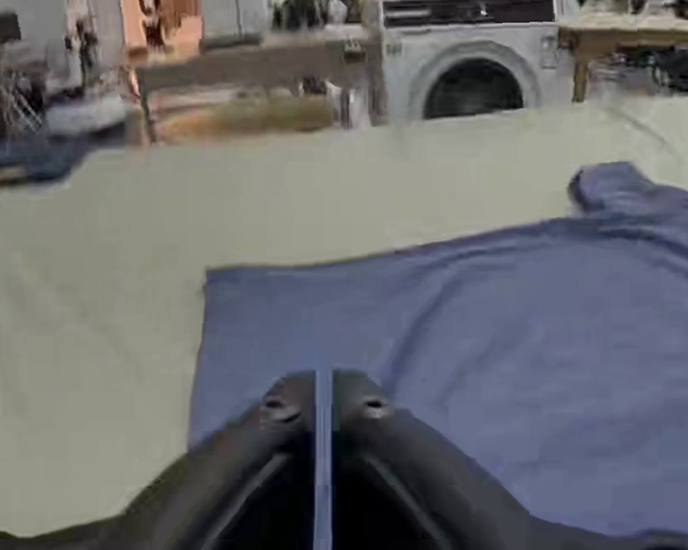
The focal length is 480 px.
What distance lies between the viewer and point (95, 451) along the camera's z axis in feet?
1.047

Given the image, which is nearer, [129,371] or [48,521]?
[48,521]

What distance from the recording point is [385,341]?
1.334ft

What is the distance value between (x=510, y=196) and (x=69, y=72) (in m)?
3.669

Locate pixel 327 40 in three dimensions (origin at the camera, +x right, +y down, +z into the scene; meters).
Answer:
(-0.047, -0.731, 1.378)

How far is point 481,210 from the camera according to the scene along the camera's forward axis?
2.019 feet

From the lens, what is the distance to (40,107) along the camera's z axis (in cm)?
342.9

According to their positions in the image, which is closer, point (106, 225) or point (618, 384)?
point (618, 384)

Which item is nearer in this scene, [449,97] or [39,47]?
[449,97]

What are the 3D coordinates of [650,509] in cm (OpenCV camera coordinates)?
(18.9, 15.8, 24.6)

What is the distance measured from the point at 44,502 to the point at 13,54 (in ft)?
18.696

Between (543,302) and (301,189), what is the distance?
1.375 feet

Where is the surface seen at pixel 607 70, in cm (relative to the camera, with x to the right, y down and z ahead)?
(281.2, -198.5, 422.8)

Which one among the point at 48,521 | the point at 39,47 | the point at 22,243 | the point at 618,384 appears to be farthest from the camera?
the point at 39,47

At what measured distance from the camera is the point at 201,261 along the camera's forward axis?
553 millimetres

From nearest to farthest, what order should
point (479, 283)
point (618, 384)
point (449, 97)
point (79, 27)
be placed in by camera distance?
1. point (618, 384)
2. point (479, 283)
3. point (449, 97)
4. point (79, 27)

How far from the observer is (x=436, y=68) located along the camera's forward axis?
1.366m

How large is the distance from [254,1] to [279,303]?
241.99 inches

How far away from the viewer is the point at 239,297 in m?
0.470

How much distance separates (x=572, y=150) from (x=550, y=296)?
0.463m

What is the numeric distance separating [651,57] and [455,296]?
5.053 meters

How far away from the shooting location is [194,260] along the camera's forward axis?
55.4cm

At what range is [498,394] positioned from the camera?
0.353m
